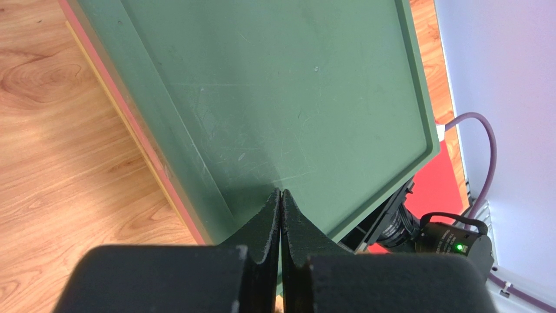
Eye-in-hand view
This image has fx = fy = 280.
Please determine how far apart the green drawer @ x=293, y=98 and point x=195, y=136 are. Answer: That's roughly 59 millimeters.
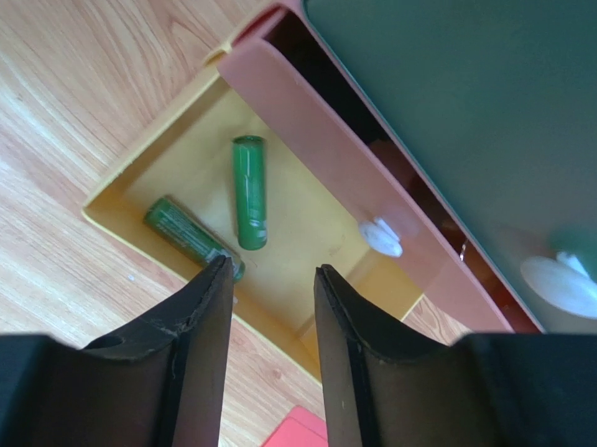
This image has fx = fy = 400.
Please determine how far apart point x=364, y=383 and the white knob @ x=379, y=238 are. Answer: That's roughly 111 millimeters.
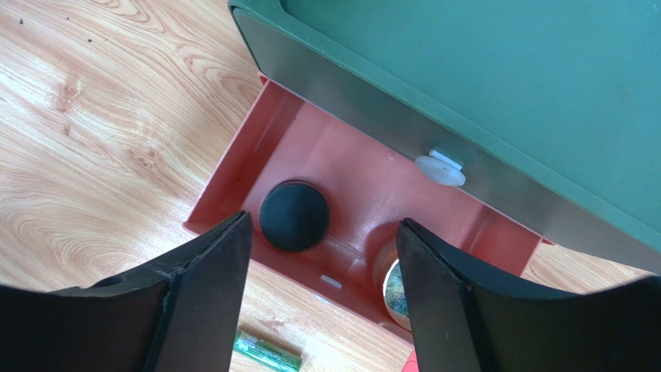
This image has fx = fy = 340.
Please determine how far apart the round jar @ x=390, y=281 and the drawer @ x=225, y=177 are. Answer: That's roughly 120 millimeters.
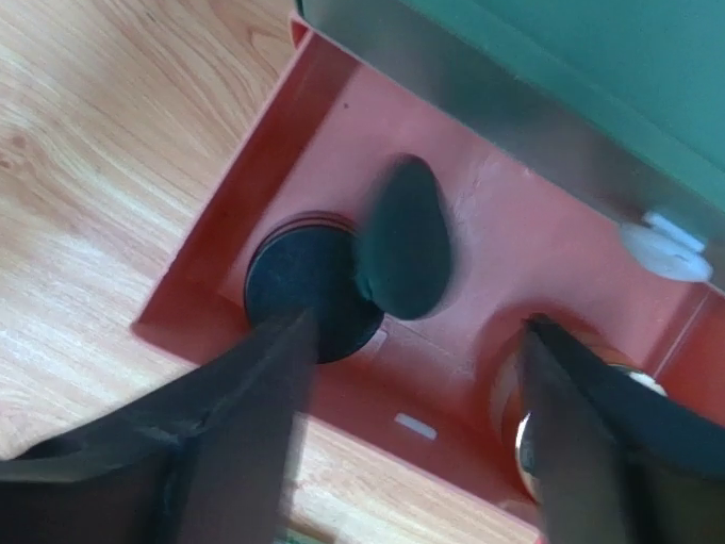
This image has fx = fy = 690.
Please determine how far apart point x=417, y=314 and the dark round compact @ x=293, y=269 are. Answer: That's roughly 43 millimeters.
